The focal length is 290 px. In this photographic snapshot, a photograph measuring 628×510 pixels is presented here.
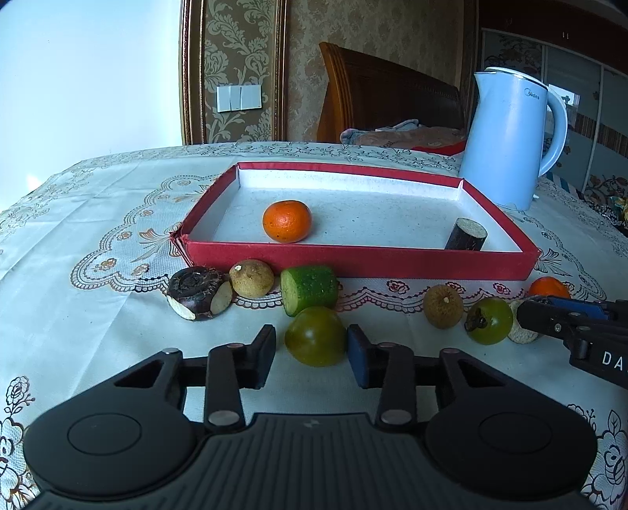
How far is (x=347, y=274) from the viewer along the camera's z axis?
22.8 centimetres

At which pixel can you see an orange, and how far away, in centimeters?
(548,287), 18.3 centimeters

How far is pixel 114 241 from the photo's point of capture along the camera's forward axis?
0.259 metres

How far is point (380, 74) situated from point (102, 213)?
1.483 metres

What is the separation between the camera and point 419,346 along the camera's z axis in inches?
6.88

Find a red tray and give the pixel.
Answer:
(353, 261)

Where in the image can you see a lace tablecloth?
[98, 243]

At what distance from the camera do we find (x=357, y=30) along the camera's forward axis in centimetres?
113.5

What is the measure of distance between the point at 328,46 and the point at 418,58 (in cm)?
100.5

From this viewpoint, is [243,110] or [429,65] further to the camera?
[429,65]

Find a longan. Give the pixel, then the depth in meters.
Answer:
[251,277], 0.195 meters

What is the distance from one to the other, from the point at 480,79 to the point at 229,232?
45.9cm

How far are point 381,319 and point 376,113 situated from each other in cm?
140.1

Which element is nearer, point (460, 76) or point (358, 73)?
point (358, 73)

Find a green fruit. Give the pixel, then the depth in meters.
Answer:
(316, 336), 0.141 meters

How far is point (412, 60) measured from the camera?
155.3 centimetres

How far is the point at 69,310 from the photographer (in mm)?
174

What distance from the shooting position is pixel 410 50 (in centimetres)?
149.6

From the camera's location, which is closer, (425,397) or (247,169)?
(425,397)

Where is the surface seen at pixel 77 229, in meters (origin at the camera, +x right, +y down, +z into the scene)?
(-0.290, -0.040, 0.278)

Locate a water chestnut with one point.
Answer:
(196,287)

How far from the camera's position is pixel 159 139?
30.99 inches

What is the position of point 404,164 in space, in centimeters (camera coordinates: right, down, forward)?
(18.3, -18.9, 53.4)
